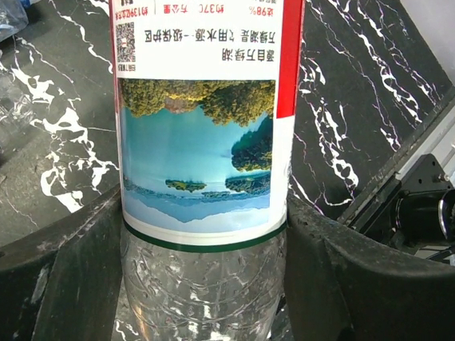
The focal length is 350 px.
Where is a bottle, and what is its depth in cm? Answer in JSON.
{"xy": [206, 13], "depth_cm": 8.4}
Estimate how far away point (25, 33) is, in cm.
28.9
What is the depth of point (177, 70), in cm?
8.8
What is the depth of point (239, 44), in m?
0.086
